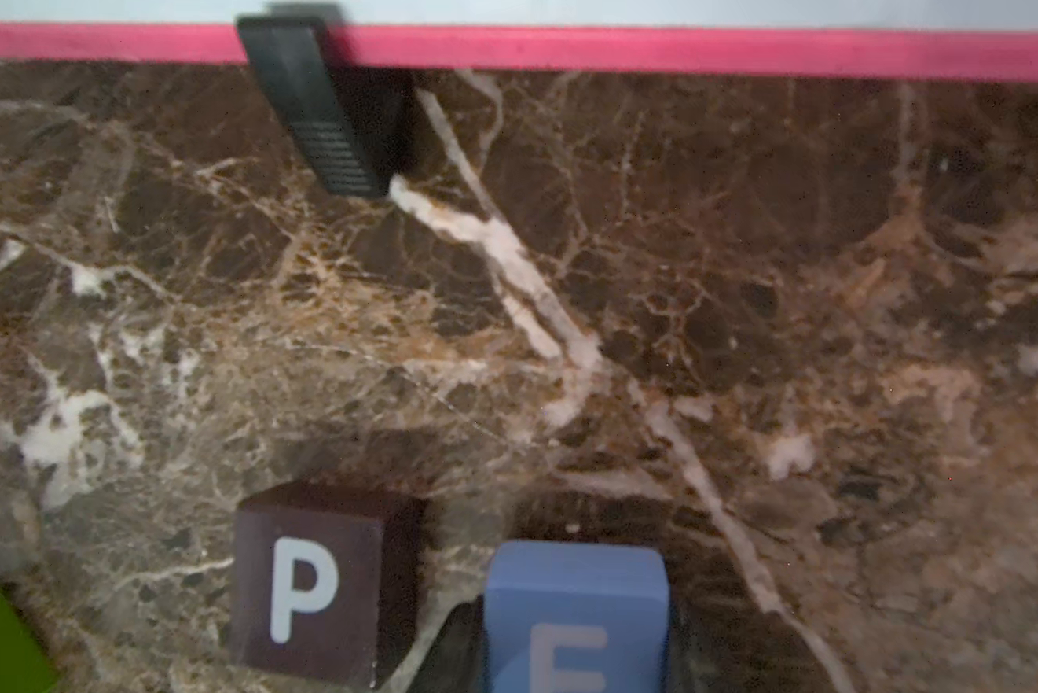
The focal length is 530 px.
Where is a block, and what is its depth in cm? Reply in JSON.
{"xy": [328, 543], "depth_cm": 9.5}
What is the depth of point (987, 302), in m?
0.091
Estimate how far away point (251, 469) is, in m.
0.115
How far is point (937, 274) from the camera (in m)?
0.092
